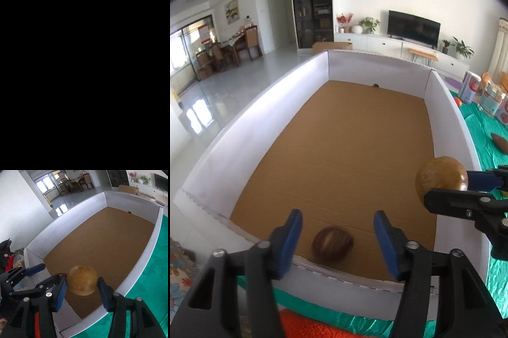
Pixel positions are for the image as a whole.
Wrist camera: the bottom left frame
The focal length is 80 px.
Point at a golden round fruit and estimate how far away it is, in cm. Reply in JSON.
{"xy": [82, 281], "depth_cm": 9.5}
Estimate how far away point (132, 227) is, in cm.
22.1
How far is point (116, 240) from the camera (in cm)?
21.8
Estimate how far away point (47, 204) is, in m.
2.26
